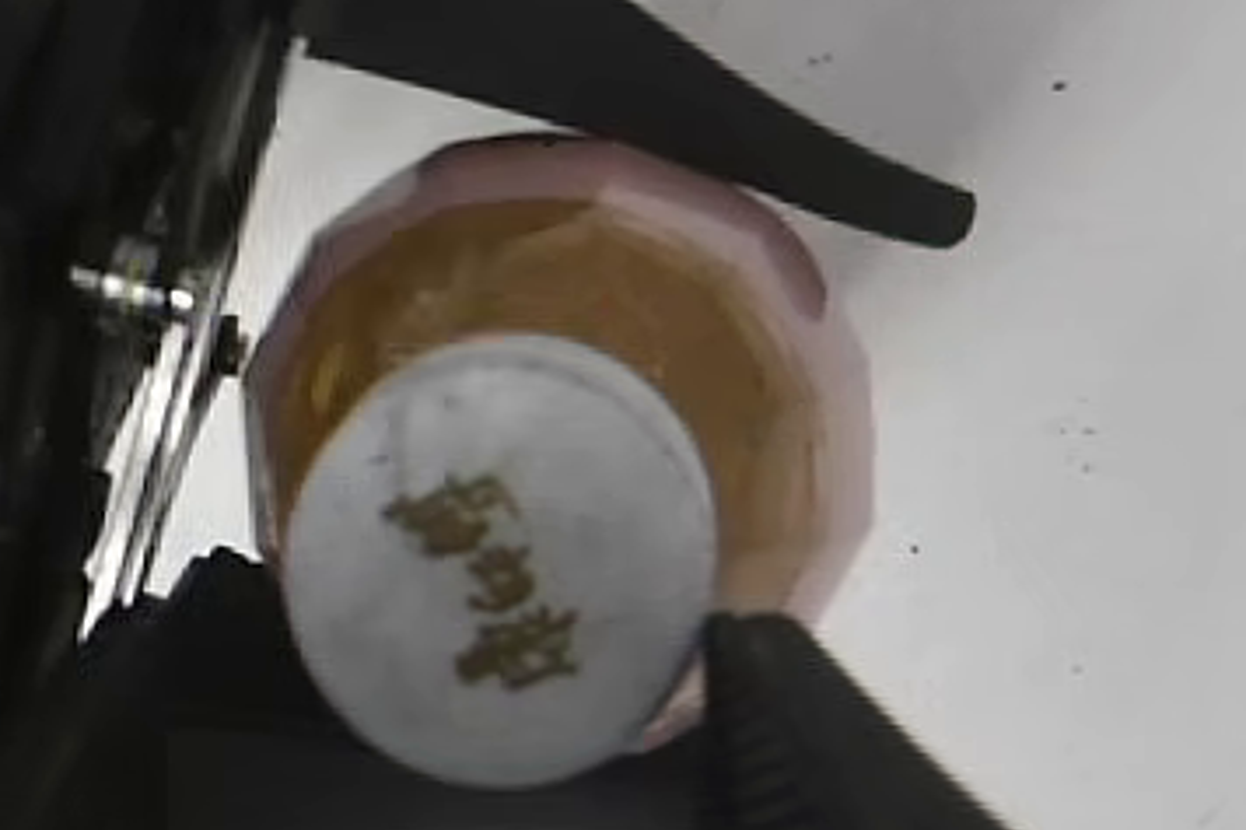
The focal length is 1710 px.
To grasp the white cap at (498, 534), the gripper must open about 2.6 cm.
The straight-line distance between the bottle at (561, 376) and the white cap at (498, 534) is 1.1 cm.
